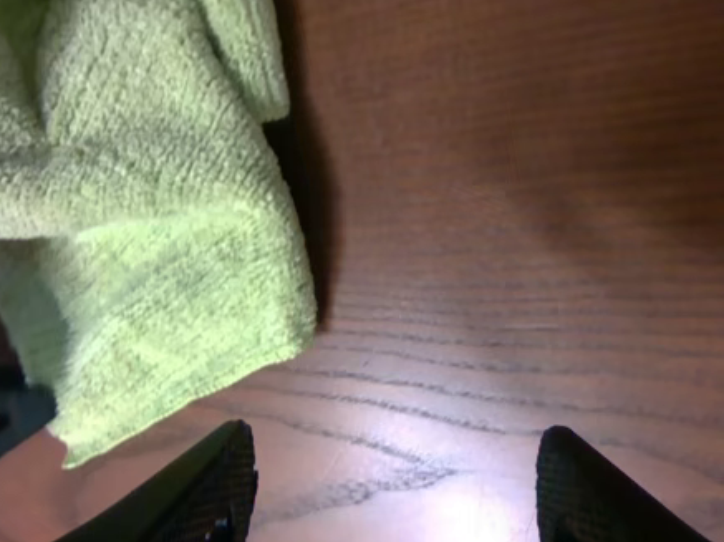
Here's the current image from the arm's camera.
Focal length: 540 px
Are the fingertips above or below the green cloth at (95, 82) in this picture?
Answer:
The fingertips appear below the green cloth at (95, 82) in the picture.
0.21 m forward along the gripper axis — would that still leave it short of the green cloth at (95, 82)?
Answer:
no
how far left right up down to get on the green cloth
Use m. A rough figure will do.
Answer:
I'd say 0.10 m left and 0.05 m up.
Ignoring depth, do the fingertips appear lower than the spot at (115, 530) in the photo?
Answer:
No.
